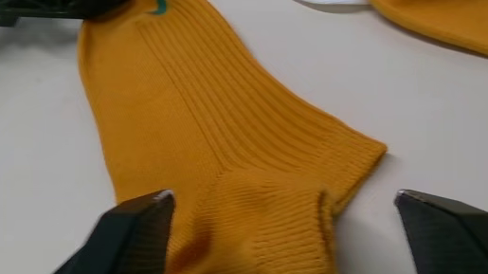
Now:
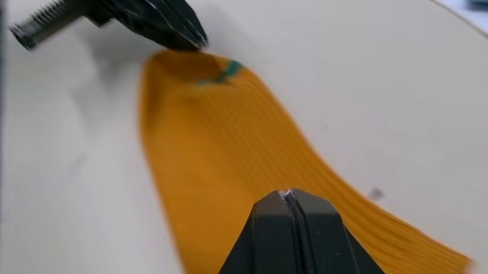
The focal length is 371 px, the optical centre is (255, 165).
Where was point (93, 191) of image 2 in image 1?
out of view
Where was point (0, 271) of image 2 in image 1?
out of view
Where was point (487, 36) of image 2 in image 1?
out of view
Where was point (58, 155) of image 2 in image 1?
out of view
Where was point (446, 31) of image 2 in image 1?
[249, 4]
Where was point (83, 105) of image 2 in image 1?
out of view
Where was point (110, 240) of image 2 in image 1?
out of view
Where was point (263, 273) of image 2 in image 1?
on the gripper
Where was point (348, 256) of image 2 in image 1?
on the gripper
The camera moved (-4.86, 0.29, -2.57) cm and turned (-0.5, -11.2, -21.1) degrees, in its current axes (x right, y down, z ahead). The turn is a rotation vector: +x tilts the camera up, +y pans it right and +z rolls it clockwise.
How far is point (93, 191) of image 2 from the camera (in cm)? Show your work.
In image 1: out of view, so can't triangulate
Depth by eye ≈ 17.7 cm
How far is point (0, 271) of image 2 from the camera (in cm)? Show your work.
In image 1: out of view, so can't triangulate
Depth by eye ≈ 15.7 cm
